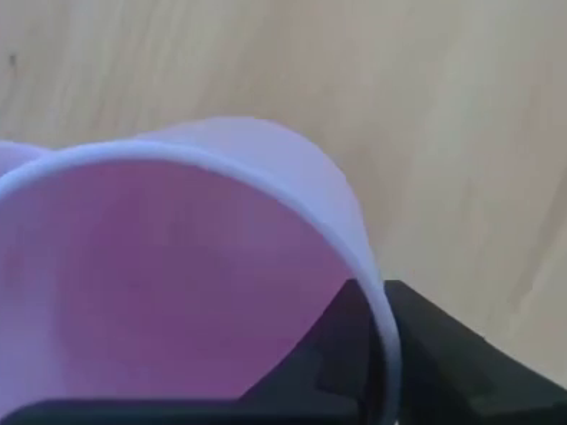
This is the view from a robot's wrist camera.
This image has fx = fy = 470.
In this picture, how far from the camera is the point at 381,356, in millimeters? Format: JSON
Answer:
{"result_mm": 84}
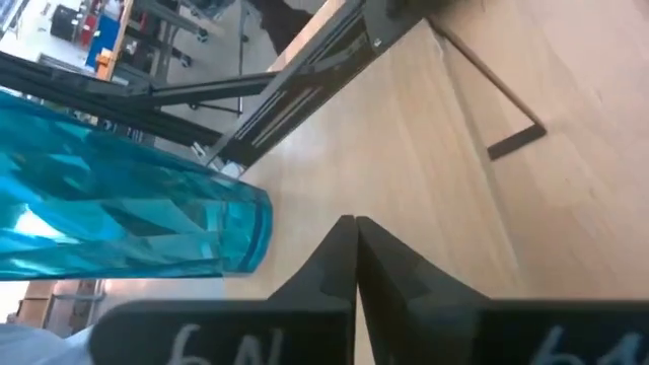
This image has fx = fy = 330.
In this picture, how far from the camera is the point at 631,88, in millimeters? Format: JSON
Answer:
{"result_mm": 208}
